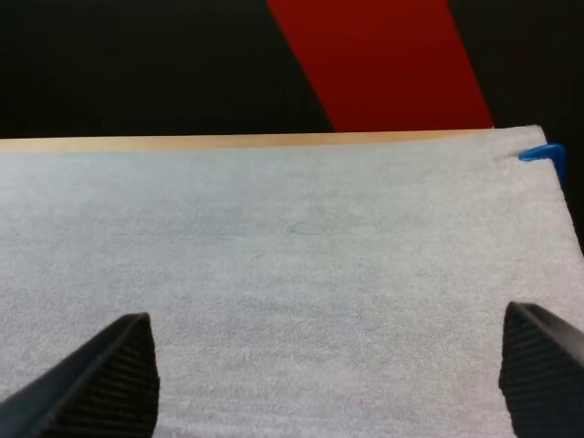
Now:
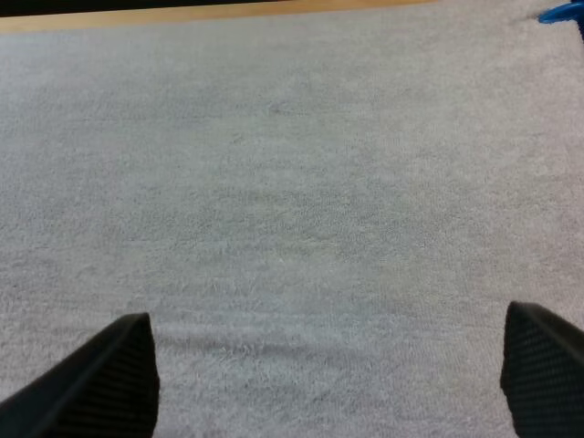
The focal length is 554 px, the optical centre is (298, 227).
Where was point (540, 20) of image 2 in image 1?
[520, 158]
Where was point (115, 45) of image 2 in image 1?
[151, 167]
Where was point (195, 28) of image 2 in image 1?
[222, 155]
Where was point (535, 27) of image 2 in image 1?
[516, 164]
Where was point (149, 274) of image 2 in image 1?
[180, 377]
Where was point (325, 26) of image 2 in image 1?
[334, 157]
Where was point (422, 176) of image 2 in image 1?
[421, 294]
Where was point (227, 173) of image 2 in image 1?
[250, 286]
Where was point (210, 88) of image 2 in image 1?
[234, 209]
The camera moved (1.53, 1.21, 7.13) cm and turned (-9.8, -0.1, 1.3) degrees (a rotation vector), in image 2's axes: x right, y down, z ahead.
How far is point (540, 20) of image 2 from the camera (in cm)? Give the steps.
In image 1: (520, 158)
Lens distortion: small
Corrected for the turn = (520, 158) rotated by (9.8, 0.1, -1.3) degrees = (527, 53)
Shift in y = 53 − 20 = 33 px
Pixels from centre = 53 − 227 = -174 px
Depth = (focal length × move down − pixels from centre × move ahead) / shift = (554 × 1.21 − (-174) × 7.13) / 33 = (670.34 − (-1240.62)) / 33 = 1910.96 / 33 = 57.9 cm
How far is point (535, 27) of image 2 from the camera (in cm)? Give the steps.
In image 1: (516, 164)
Lens distortion: small
Corrected for the turn = (516, 164) rotated by (9.8, 0.1, -1.3) degrees = (522, 60)
Shift in y = 60 − 27 = 33 px
Pixels from centre = 60 − 227 = -167 px
Depth = (focal length × move down − pixels from centre × move ahead) / shift = (554 × 1.21 − (-167) × 7.13) / 33 = (670.34 − (-1190.71)) / 33 = 1861.05 / 33 = 56.4 cm
